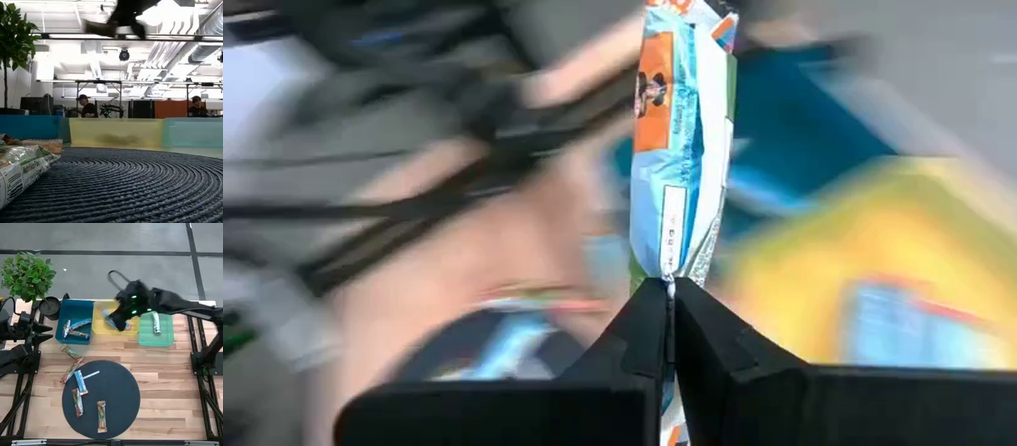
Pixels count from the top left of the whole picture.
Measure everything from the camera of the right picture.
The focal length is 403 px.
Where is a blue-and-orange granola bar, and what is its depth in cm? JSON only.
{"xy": [678, 136], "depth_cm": 10.4}
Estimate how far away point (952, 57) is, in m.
0.427
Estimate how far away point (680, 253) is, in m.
0.104
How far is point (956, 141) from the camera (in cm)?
38.2
